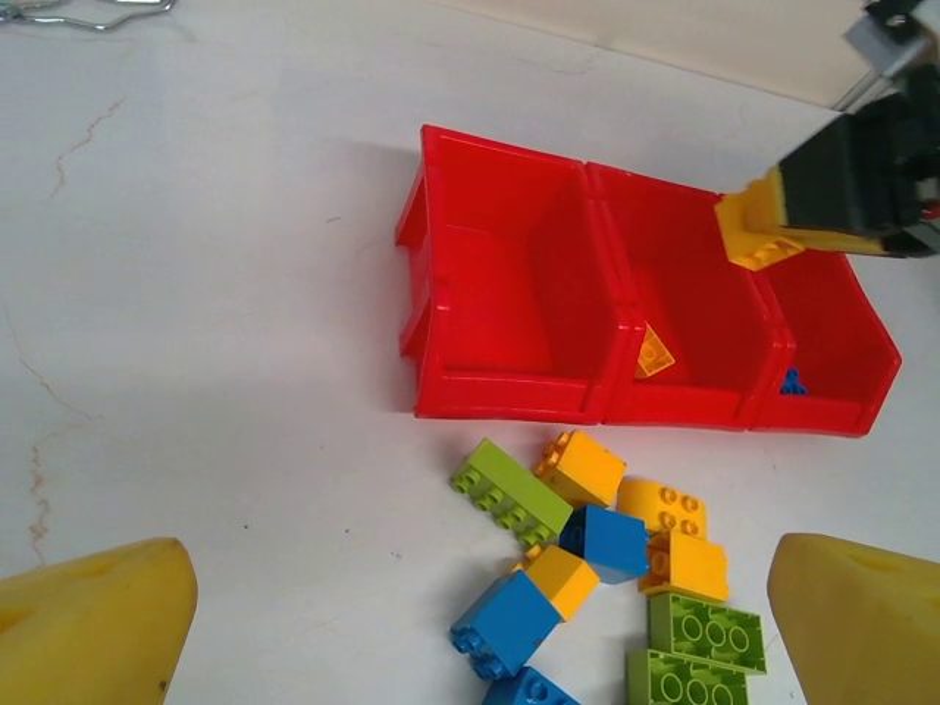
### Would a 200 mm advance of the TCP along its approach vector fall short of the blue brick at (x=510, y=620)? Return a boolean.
False

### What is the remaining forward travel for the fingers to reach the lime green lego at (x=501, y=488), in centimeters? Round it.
18 cm

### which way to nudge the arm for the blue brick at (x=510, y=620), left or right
Right

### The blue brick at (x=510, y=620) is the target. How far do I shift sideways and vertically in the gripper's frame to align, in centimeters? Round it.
Right by 2 cm; down by 16 cm

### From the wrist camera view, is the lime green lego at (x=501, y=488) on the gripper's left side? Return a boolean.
False

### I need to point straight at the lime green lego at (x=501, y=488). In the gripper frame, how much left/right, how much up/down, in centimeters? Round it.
Right by 1 cm; down by 13 cm

